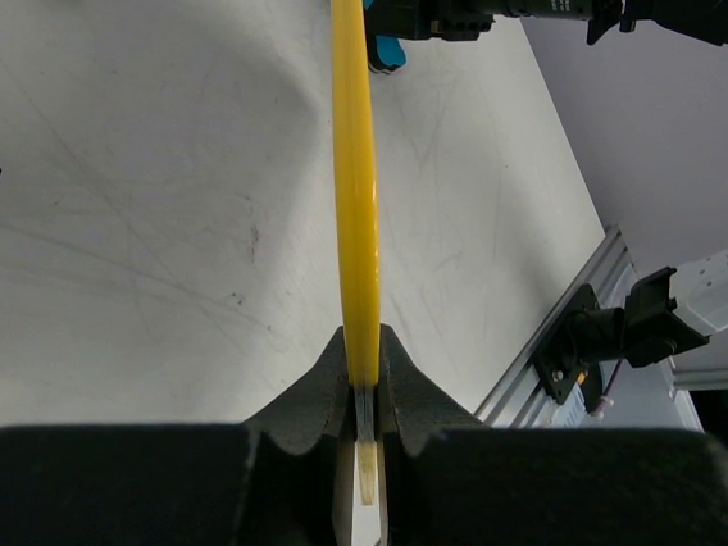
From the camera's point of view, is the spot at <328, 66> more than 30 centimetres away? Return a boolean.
true

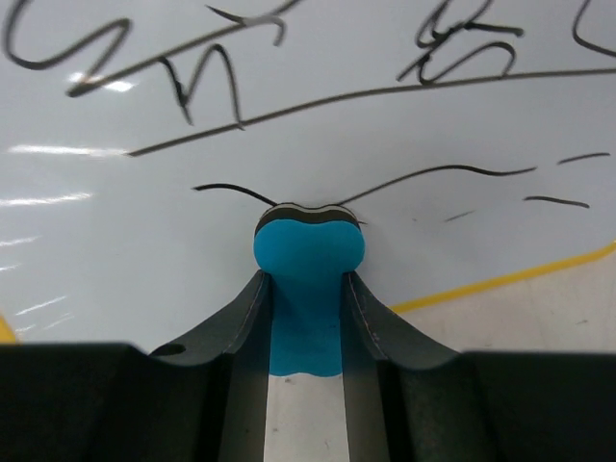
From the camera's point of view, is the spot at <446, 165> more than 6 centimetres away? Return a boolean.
true

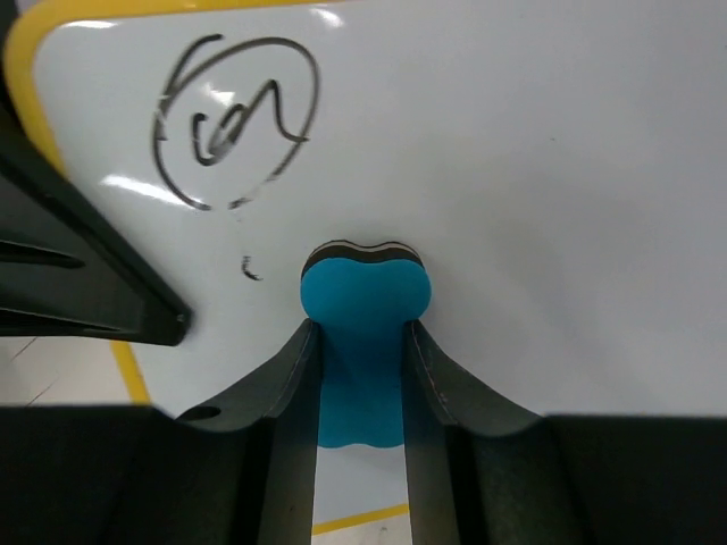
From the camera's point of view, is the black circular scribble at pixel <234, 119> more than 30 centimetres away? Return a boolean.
false

